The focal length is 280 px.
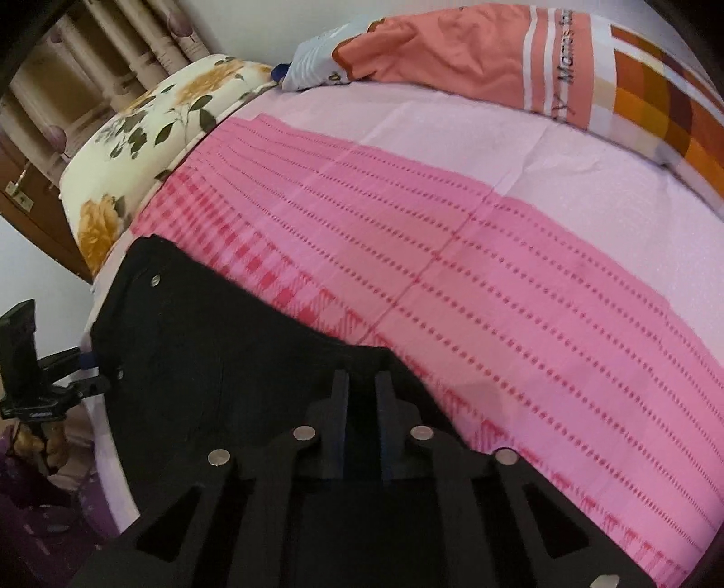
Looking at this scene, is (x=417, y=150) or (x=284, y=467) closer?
(x=284, y=467)

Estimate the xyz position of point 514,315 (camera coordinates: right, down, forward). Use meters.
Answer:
(0.078, 0.004, 0.129)

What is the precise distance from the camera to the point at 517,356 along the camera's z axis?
120 mm

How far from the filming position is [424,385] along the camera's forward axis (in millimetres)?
128

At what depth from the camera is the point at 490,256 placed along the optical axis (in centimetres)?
14.7

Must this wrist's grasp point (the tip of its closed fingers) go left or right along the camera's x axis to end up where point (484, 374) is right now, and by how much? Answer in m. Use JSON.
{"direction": "right", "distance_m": 0.057}

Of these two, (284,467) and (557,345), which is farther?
(557,345)

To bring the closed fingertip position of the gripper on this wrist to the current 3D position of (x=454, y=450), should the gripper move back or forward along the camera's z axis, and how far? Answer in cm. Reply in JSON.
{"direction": "back", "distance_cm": 6.3}

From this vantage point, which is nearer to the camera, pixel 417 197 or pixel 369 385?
pixel 369 385

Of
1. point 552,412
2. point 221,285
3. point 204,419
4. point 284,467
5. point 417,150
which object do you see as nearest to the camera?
point 284,467

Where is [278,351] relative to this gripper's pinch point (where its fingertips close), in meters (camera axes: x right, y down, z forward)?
(-0.045, -0.013, 0.009)

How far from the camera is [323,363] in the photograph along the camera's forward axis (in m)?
0.127

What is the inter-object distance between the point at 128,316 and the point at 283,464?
8.79 inches

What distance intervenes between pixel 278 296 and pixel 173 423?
0.114 metres

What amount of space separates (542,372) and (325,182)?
0.698 feet

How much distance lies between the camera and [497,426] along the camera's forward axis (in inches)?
4.29

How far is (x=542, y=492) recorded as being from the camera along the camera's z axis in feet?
0.157

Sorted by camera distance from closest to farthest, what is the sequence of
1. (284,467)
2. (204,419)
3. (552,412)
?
(284,467), (552,412), (204,419)

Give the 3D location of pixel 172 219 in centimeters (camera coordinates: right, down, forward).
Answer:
(-25.7, -11.9, 30.2)

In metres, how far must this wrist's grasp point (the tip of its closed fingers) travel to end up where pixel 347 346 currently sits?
0.020

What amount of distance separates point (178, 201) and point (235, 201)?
151 mm

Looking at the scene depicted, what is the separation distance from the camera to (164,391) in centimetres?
14.9

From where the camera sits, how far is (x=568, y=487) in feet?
0.269

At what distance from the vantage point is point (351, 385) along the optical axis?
4.49 inches

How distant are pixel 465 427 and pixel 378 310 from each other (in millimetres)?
77

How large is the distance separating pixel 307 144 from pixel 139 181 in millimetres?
397

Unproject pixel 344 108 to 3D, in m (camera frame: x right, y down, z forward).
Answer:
(-0.023, -0.253, 0.290)
